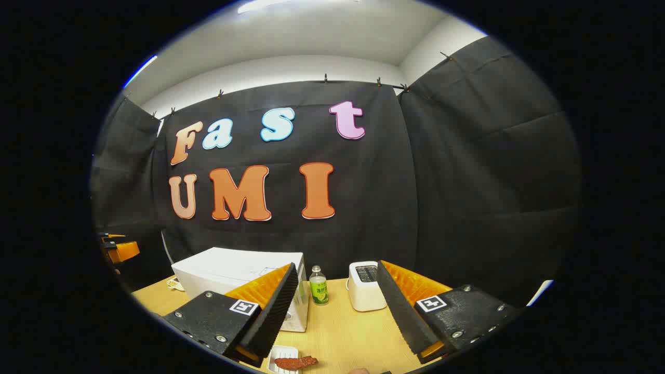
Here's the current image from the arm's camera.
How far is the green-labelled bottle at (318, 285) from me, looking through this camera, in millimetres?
Approx. 494mm.
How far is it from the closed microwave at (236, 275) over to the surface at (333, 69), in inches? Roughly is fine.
Approx. 62in.
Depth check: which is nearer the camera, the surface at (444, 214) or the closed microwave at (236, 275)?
The closed microwave at (236, 275).
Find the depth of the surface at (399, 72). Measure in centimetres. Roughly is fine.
Approx. 106cm.
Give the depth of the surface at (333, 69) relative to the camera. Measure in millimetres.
Approx. 1009mm.
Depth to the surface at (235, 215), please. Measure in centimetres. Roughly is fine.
Approx. 76cm.
